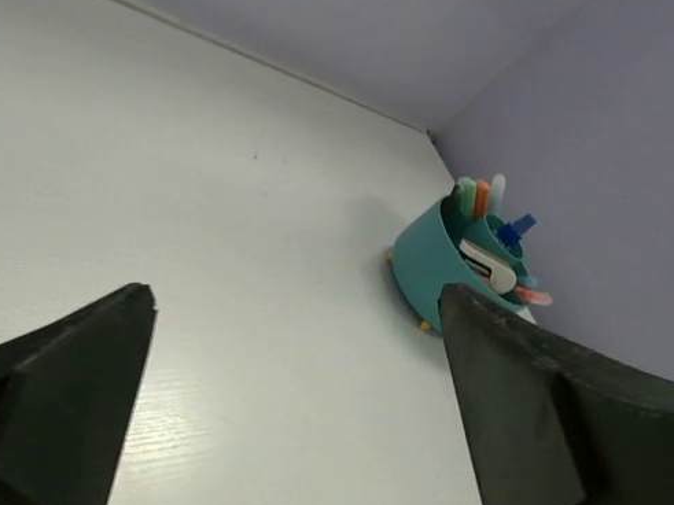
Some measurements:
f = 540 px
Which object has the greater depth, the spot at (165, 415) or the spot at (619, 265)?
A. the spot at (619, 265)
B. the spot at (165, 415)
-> A.
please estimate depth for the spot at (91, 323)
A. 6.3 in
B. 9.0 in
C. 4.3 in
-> C.
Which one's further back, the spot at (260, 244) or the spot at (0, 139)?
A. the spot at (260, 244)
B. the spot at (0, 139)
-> A.
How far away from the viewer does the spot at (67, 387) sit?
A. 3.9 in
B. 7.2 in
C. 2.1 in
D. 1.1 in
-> A.
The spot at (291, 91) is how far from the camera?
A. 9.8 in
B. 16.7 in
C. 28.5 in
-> C.
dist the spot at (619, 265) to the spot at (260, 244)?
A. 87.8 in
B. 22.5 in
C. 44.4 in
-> B.
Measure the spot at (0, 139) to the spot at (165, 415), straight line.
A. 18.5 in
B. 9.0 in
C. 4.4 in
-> B.
